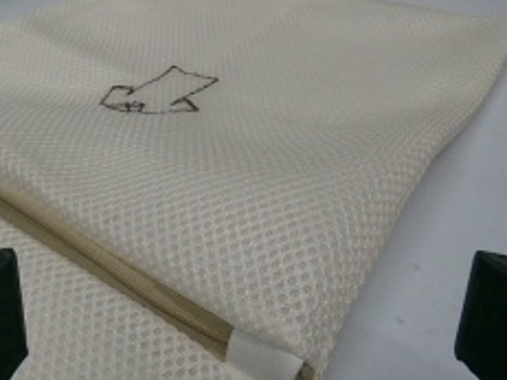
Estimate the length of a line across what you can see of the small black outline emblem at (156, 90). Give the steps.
Real size ≈ 5.4 cm
Opposite edges: (110, 90), (205, 90)
Apparent size = 205 - 110 = 95 px
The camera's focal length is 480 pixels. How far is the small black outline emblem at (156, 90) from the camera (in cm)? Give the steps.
Depth = focal length × real size / apparent size = 480 × 5.4 / 95 = 27.3 cm
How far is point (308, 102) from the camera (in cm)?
25.6
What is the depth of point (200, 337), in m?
0.152
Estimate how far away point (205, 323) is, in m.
0.150
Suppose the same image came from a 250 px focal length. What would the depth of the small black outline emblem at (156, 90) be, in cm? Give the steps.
Depth = focal length × real size / apparent size = 250 × 5.4 / 95 = 14.2 cm
